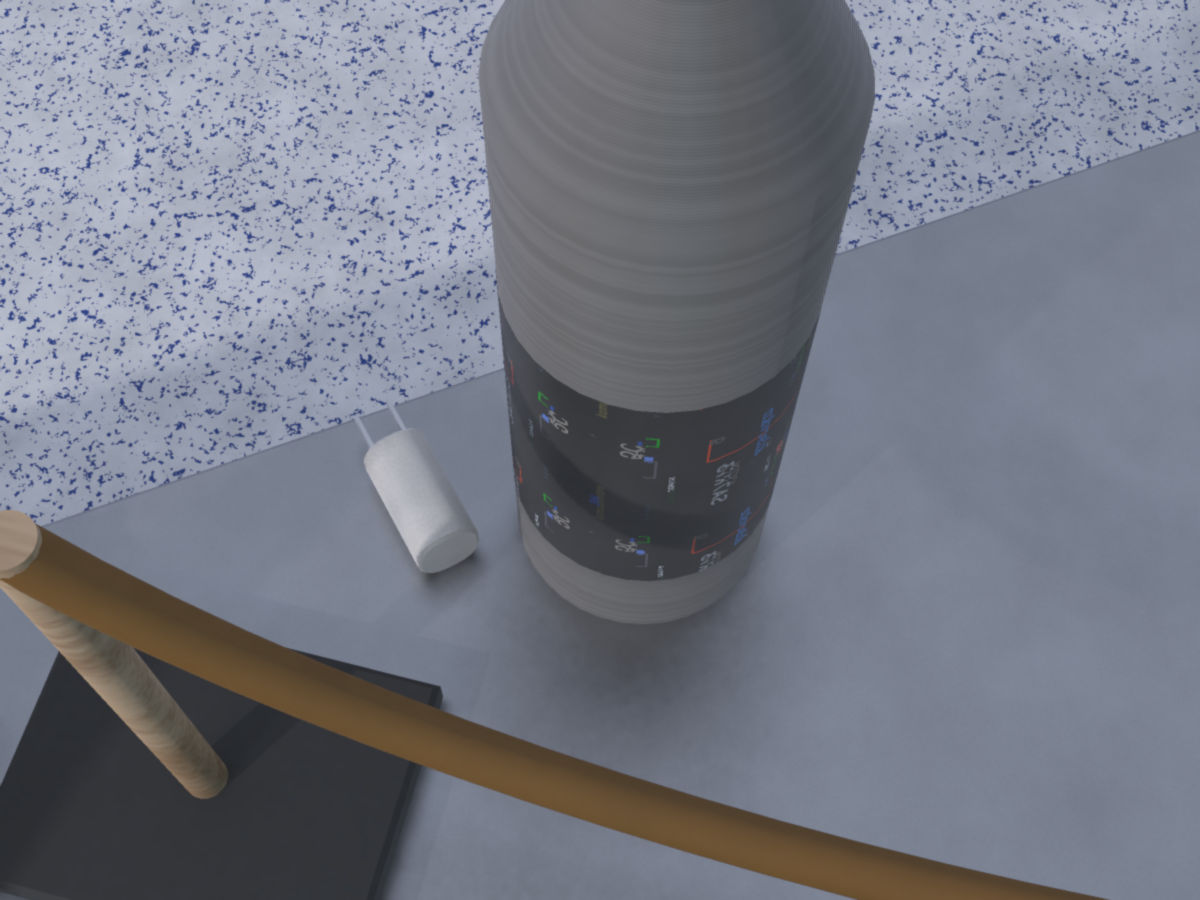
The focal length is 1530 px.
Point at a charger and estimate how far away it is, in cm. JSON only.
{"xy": [419, 497], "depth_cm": 52.0}
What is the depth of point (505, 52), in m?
0.327
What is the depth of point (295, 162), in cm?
139.7
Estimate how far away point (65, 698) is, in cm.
49.8
